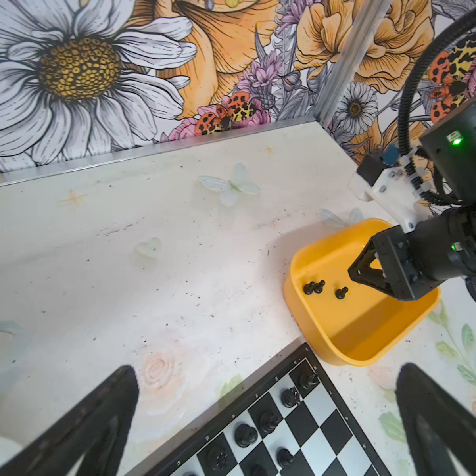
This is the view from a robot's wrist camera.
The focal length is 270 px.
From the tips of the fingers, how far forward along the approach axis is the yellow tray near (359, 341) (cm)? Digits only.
22.7
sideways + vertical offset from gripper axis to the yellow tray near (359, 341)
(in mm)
140 right, then 236 down
